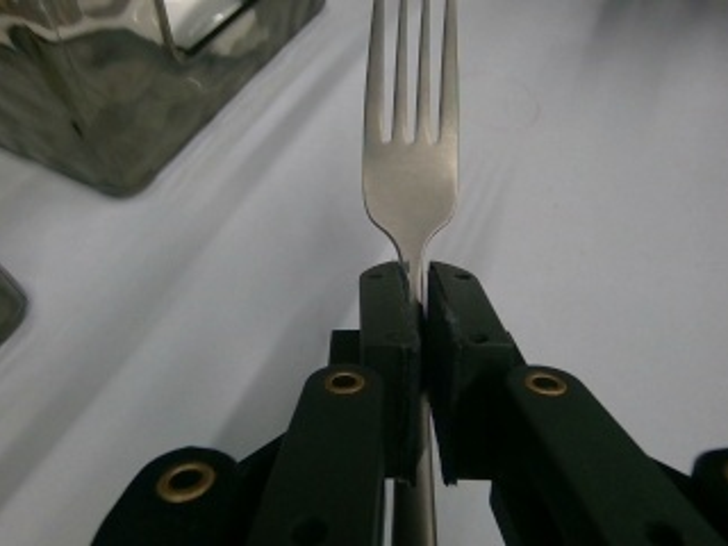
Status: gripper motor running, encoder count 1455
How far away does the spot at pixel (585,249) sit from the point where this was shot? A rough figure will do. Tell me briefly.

The spot at pixel (585,249) has a depth from the camera of 18 cm.

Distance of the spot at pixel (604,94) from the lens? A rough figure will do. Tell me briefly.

The range from the camera to the spot at pixel (604,94) is 23 cm.

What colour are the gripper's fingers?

Black

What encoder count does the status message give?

1455

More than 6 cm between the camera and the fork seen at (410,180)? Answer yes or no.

Yes.

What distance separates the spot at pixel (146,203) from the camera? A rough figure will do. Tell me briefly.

The camera sees the spot at pixel (146,203) at a depth of 17 cm.

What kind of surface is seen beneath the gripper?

It is a plain, pale, whitish surface.

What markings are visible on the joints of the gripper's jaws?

Brass-coloured rings

